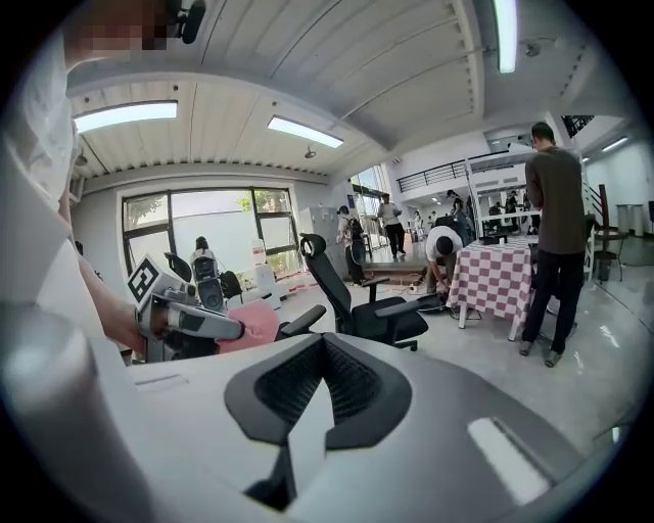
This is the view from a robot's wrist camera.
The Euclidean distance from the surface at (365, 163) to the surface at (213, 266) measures 3.66 metres.
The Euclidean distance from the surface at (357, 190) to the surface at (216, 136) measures 4.14 metres.
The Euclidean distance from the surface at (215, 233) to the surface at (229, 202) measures 0.73 metres.
